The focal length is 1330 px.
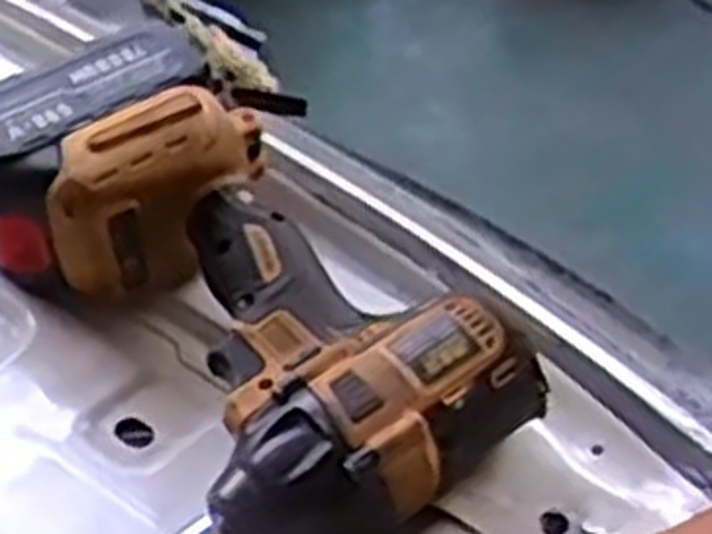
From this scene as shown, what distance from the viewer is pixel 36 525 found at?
18.99 inches

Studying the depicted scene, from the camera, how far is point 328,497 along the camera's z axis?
44.0 cm

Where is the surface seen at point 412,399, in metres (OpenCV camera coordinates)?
(0.019, 0.045, 0.452)

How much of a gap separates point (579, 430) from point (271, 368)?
12.3 cm

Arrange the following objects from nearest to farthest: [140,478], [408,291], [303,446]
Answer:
[303,446], [140,478], [408,291]

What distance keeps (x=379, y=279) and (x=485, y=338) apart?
0.367ft

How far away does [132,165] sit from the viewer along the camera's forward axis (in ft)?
1.716

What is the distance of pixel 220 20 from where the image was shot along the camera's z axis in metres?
2.739

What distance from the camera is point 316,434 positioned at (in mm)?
443

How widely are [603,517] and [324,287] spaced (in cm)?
13.6

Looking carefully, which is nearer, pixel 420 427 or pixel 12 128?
pixel 420 427

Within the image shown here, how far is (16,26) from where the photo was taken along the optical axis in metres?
0.724

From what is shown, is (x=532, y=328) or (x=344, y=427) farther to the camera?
(x=532, y=328)

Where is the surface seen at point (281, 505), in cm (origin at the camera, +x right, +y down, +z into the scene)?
(-2.5, 7.9, 43.9)

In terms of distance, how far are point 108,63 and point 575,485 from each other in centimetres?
26.0

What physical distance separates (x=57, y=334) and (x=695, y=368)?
0.603 meters

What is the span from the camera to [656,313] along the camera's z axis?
2575 millimetres

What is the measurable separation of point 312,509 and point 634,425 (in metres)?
0.141

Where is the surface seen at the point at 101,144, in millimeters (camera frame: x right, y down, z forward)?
(-101, -48, 530)

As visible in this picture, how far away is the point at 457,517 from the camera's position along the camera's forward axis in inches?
18.75

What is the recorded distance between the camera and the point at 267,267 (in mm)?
514

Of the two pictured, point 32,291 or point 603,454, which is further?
point 32,291

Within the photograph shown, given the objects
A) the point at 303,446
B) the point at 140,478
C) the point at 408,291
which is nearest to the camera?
the point at 303,446
